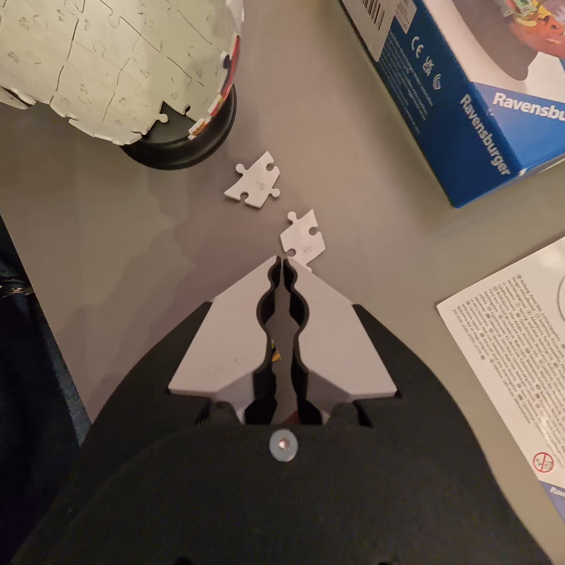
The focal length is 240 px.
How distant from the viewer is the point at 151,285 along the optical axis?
161mm

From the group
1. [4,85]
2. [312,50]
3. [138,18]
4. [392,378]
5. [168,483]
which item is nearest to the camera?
[168,483]

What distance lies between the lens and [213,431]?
0.170 ft

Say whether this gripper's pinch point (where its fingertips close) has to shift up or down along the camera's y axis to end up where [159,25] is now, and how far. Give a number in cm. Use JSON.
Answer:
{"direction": "up", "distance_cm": 13.9}

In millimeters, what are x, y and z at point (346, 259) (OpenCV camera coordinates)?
(42, -15, 156)

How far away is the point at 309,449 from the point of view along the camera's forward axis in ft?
0.16

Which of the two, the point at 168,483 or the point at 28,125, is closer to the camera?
the point at 168,483

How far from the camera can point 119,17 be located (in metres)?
0.14

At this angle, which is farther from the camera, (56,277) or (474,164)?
(56,277)

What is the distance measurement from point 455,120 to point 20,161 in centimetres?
28.2

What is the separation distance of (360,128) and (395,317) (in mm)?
128

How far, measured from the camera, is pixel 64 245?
165 mm

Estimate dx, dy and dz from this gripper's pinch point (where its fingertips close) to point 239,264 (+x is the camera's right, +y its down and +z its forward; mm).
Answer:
(-29, 3, 7)

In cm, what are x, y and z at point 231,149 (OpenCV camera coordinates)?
(-3.5, -9.2, 16.3)

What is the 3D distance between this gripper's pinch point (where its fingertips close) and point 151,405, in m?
0.11

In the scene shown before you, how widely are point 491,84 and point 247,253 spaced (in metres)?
0.15

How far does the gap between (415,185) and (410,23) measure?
0.264 feet

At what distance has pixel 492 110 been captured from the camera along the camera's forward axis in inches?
4.25

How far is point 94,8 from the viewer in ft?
0.44

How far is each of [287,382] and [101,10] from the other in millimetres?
246

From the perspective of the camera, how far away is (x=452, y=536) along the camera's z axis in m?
0.04

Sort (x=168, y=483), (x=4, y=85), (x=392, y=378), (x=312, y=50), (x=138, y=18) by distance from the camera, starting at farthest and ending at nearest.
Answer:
(x=312, y=50) → (x=138, y=18) → (x=4, y=85) → (x=392, y=378) → (x=168, y=483)

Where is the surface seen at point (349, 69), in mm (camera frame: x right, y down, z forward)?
(46, -145, 162)

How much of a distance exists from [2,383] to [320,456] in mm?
213

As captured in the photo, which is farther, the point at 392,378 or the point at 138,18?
the point at 138,18

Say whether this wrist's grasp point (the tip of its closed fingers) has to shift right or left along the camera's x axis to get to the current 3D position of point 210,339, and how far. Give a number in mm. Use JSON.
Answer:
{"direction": "left", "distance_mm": 24}

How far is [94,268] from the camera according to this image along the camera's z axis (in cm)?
16.3
